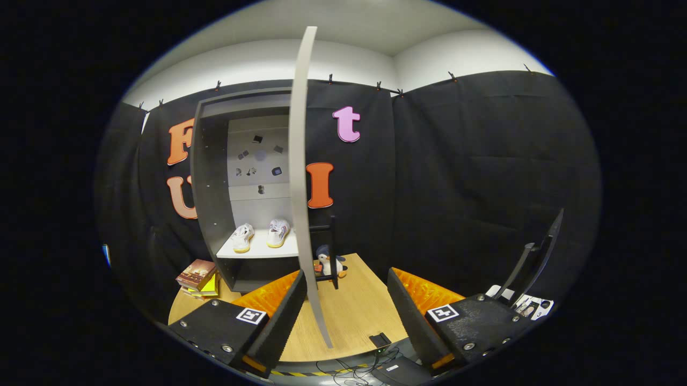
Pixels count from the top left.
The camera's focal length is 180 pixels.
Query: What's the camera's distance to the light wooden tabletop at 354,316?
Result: roughly 55.4 cm
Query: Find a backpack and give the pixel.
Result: not in frame
